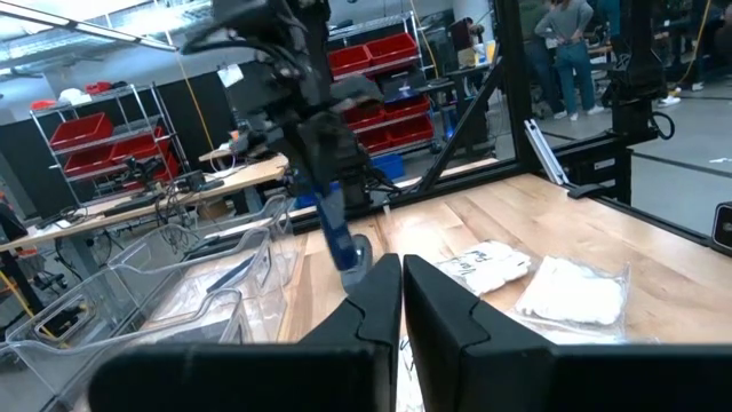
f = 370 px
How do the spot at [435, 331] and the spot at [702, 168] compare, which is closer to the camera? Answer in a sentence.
Of the spot at [435, 331] and the spot at [702, 168], the lower depth value goes to the spot at [435, 331].
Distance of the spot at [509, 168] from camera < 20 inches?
no
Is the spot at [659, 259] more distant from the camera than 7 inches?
yes
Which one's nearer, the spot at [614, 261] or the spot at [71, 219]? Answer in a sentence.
Of the spot at [614, 261] and the spot at [71, 219], the lower depth value goes to the spot at [614, 261].
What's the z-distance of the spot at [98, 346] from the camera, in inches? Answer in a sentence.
The depth at the spot at [98, 346] is 13.9 inches.
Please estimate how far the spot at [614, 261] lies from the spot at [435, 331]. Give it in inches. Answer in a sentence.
The distance of the spot at [614, 261] from the spot at [435, 331] is about 16.9 inches.
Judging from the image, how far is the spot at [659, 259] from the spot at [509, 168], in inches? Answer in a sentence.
The real-world distance between the spot at [659, 259] and the spot at [509, 168] is approximately 15.7 inches.
